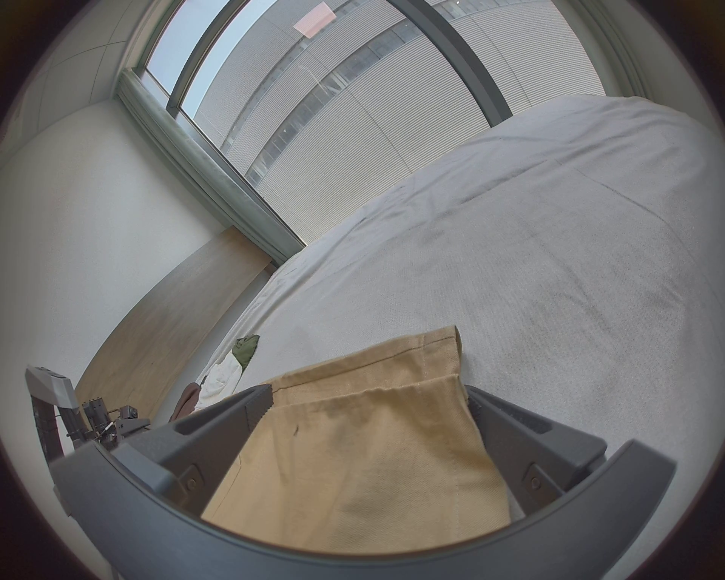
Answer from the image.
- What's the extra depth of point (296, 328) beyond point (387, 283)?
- 9.5 centimeters
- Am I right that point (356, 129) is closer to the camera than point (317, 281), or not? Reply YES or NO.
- NO
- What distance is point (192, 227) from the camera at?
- 102.0 centimeters
